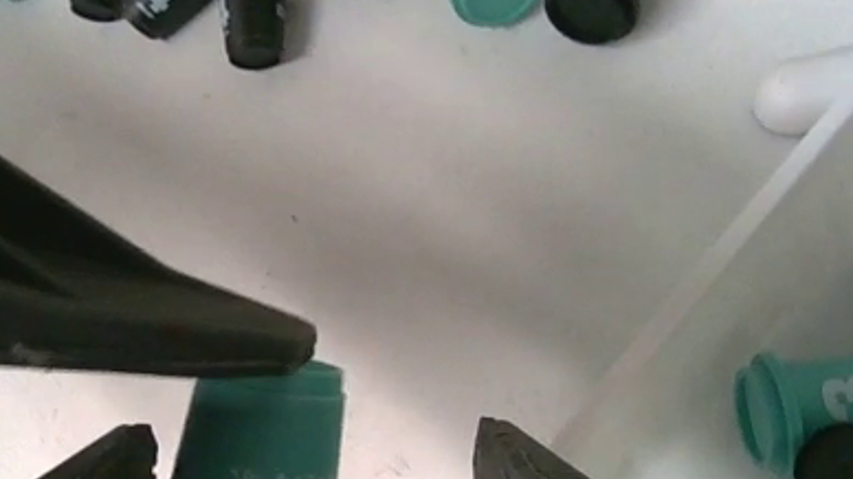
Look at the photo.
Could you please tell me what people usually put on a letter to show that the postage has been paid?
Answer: A postage stamp
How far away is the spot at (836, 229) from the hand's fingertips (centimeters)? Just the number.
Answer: 20.7
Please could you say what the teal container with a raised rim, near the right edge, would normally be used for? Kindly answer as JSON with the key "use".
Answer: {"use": "holding or storing things"}
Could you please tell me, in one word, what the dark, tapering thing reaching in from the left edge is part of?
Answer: Gripper
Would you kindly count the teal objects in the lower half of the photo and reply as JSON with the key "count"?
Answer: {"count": 2}
